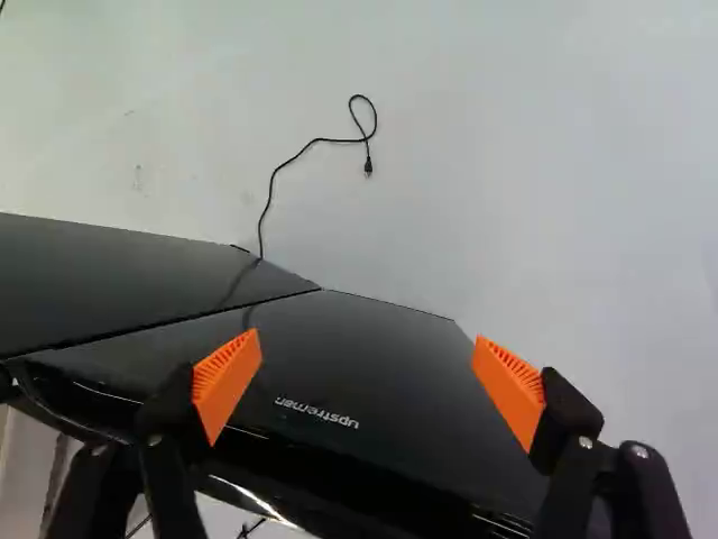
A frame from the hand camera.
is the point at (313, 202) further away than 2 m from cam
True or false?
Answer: false
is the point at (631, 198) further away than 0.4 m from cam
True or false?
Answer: true
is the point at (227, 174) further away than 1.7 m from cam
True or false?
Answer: false
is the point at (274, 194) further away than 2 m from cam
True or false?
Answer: false
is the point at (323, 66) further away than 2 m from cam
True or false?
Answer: false
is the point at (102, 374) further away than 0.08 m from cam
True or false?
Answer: true
